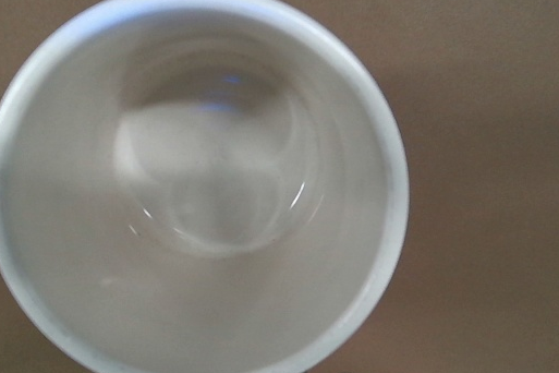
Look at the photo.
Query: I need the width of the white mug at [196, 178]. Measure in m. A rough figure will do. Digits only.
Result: 0.10
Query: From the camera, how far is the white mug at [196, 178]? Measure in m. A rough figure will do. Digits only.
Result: 0.17
